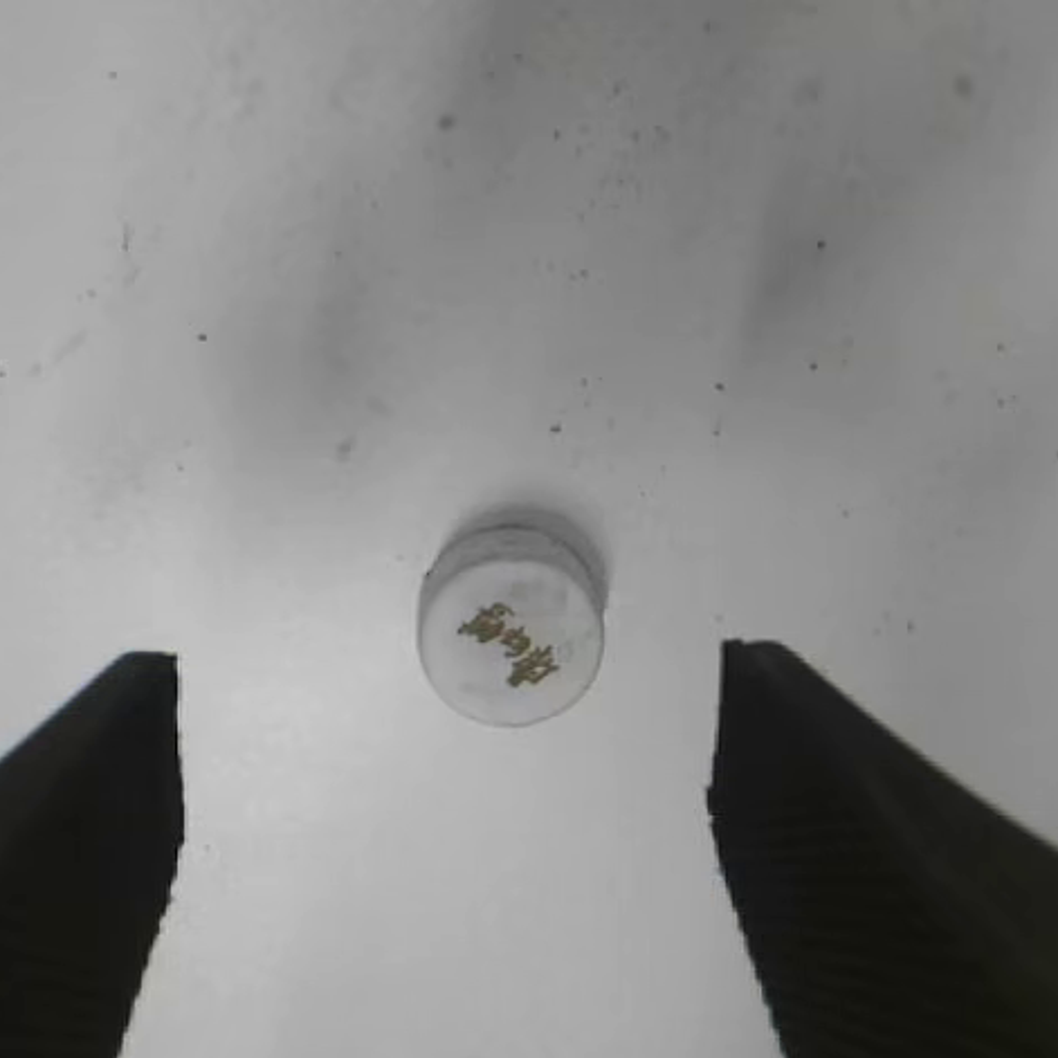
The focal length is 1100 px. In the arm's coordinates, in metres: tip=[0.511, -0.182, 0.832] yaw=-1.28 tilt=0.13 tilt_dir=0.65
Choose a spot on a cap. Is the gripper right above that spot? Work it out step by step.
Cap: pixel (511, 625)
Spot straight below the gripper: (460, 589)
Error right in the image: about 0.008 m
Error up in the image: about -0.005 m
Image right, in the arm's axes = (cos(yaw), sin(yaw)) = (cos(-1.28), sin(-1.28)) = (0.287, -0.958)
Image up, in the arm's axes = (-sin(yaw), cos(yaw)) = (0.958, 0.287)
Move = error right * image right + error up * image up = 0.008 * (0.287, -0.958) + (-0.005) * (0.958, 0.287) = (-0.002, -0.009) m
Goal = tip + move = (0.511, -0.182) + (-0.002, -0.009) = (0.509, -0.191) m
Distance to move = sqrt((-0.002)^2 + (-0.009)^2) = 0.009 m
Lined up (within 0.02 m)? 0.009 < 0.02, so yes
